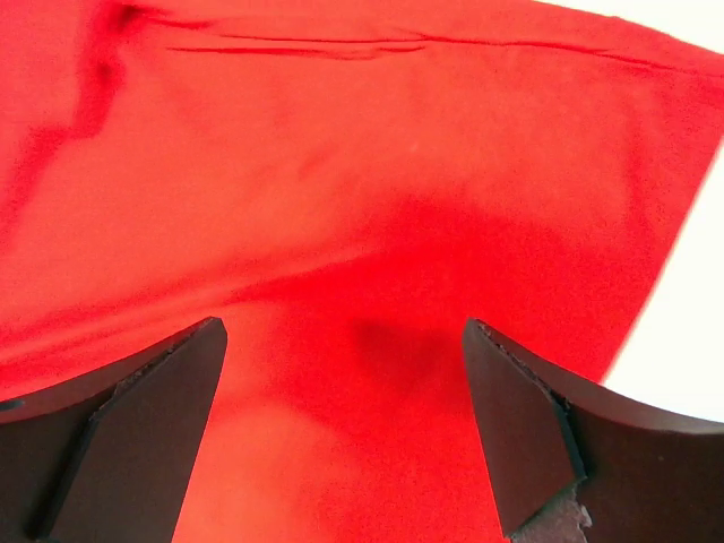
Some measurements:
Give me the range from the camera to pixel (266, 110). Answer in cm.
23.8 centimetres
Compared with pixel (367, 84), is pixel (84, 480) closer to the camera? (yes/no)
yes
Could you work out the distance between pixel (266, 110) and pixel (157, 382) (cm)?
18.0 centimetres
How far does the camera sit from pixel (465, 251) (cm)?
22.7 centimetres
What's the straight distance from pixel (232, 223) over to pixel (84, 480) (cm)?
19.0 centimetres
